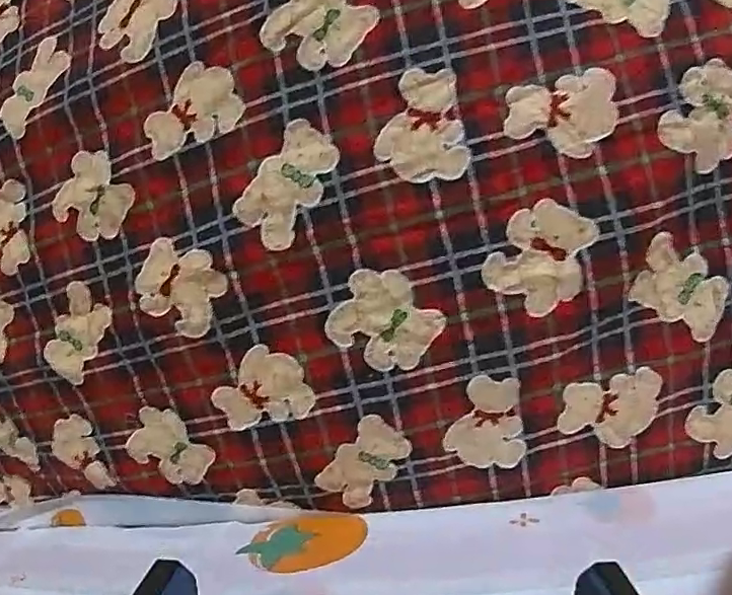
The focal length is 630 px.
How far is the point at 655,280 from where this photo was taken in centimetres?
37.7

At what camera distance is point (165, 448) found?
465 mm

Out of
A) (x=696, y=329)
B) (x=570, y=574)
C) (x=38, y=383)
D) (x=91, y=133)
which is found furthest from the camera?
(x=38, y=383)

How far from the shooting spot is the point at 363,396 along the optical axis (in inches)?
16.66

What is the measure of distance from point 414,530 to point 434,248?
0.639 feet

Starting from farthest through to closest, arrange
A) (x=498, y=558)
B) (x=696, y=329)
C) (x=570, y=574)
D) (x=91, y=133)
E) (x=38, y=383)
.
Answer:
(x=38, y=383)
(x=91, y=133)
(x=696, y=329)
(x=498, y=558)
(x=570, y=574)

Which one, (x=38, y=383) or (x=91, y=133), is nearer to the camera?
(x=91, y=133)

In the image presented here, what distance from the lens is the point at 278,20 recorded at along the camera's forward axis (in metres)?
0.39

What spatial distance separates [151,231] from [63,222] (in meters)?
0.08

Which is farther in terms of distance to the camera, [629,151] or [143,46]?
[143,46]

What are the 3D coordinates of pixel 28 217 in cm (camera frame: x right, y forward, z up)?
(-27.1, 45.1, 7.4)

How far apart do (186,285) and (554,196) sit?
25.4 centimetres

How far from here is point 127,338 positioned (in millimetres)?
444

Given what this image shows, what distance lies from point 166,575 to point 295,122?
34.3 centimetres

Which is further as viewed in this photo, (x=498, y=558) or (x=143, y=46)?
(x=143, y=46)

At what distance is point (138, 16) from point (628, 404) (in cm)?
45.2

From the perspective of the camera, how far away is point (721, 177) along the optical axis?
35.9cm

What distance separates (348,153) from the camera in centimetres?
39.8

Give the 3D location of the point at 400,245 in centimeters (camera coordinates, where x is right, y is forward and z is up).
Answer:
(2.2, 40.2, 3.4)

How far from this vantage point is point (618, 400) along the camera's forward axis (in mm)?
401

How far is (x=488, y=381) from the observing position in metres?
0.41

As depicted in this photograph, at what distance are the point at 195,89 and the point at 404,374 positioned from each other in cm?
24.7

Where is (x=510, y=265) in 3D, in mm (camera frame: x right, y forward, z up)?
(91, 389, 22)
